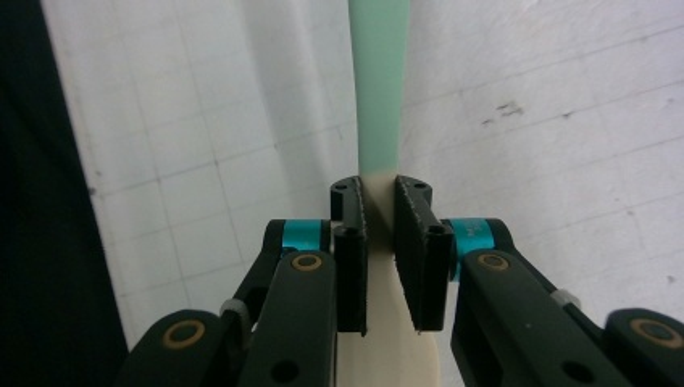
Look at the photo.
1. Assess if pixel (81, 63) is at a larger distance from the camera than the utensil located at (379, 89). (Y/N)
Y
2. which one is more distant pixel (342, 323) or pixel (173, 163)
pixel (173, 163)
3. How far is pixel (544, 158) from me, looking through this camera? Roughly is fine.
13 cm
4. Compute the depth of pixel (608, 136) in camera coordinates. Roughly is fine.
13 cm
